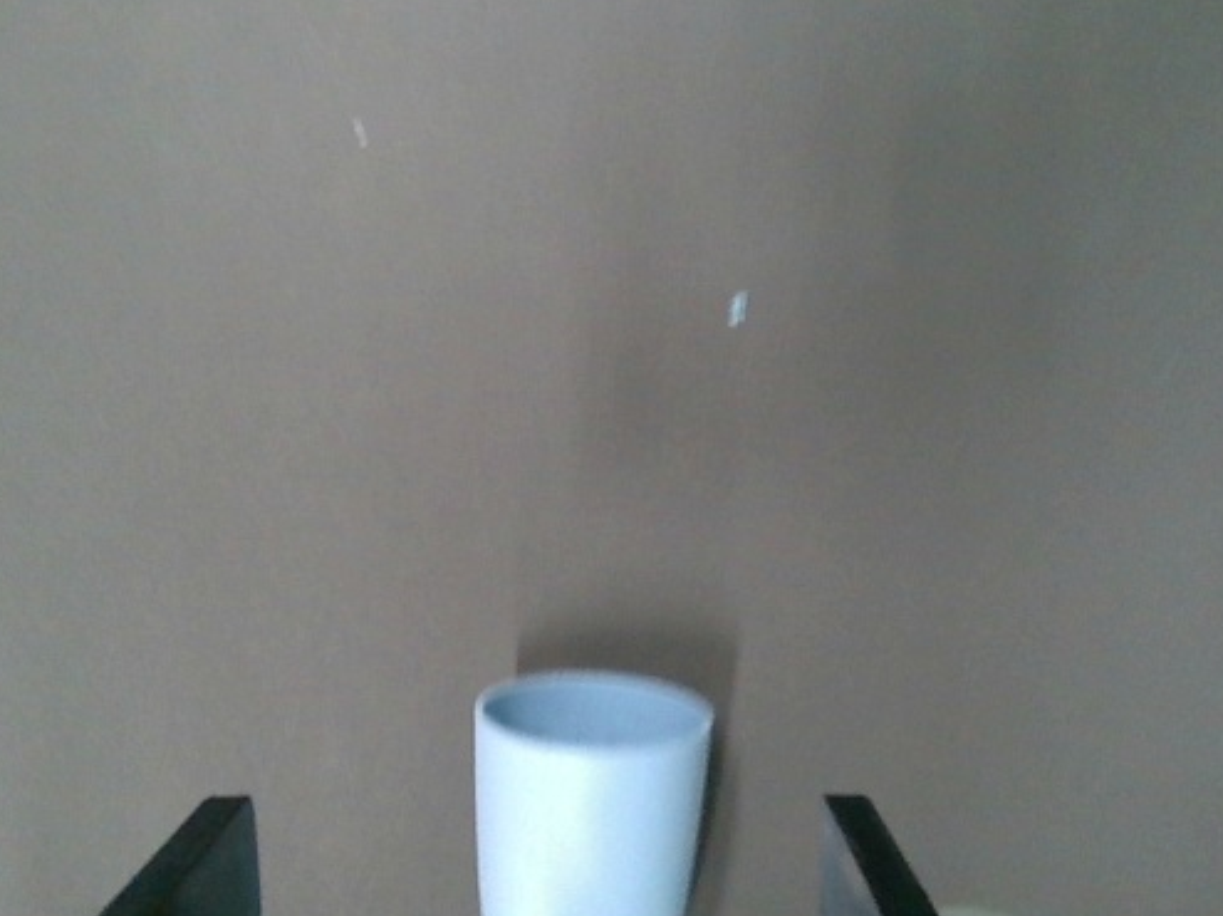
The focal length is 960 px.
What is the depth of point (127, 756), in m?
0.350
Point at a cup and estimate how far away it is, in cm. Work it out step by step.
Position in the image: (583, 860)
Edge pixels: (477, 857), (691, 874)
Apparent size = √((691 - 477)² + (874 - 857)²) = 215 px
Real size ≈ 6.9 cm
Depth = focal length · real size / apparent size = 960 · 6.9 / 215 = 30.8 cm
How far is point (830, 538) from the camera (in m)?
0.360
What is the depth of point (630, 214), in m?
0.362
